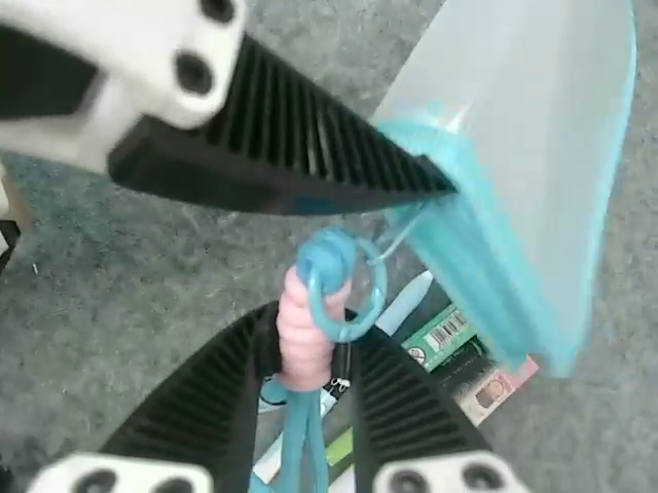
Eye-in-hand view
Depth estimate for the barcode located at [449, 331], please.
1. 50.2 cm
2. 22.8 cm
2

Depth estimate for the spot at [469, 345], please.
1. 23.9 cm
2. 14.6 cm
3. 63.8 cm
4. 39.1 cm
1

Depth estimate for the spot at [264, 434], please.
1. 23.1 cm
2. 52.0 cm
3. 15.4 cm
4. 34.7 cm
1

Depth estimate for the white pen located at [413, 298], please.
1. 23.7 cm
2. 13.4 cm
1

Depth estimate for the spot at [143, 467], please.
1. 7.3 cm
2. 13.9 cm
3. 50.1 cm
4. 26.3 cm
1

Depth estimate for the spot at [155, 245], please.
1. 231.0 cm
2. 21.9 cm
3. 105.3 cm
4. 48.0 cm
2

